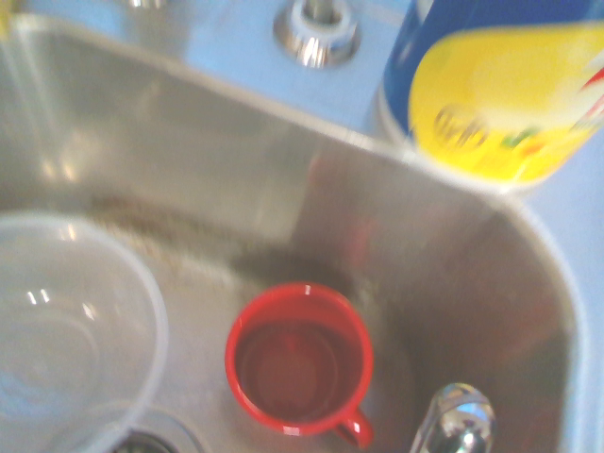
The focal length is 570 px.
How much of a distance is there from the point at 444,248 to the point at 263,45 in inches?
5.84

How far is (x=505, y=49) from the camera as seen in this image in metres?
0.206

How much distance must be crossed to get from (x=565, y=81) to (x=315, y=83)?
0.422 ft

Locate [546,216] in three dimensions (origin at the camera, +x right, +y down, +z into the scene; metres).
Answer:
(0.116, -0.002, 0.274)

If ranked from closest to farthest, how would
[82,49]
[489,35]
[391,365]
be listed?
[489,35], [82,49], [391,365]

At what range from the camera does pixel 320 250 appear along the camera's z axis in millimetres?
374

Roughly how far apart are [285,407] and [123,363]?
0.114 meters

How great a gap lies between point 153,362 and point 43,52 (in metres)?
0.185

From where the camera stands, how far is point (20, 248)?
369mm

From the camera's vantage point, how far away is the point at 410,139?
0.273 metres

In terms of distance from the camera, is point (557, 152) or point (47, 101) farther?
point (47, 101)

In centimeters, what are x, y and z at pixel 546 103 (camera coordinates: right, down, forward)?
(9.0, -4.3, 21.2)

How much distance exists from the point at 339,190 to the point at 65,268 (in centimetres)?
19.3

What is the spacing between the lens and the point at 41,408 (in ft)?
1.195

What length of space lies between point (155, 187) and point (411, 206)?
167mm

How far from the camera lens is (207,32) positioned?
0.299m

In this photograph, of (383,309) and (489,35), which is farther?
(383,309)

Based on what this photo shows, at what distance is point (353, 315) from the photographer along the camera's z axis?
36.5cm

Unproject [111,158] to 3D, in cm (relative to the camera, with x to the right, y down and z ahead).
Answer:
(-11.8, -3.9, 35.6)

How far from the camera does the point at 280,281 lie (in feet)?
1.334

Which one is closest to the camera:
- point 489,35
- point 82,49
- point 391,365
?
point 489,35

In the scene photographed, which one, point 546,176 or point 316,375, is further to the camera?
point 316,375

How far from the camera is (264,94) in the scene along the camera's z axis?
0.946 feet
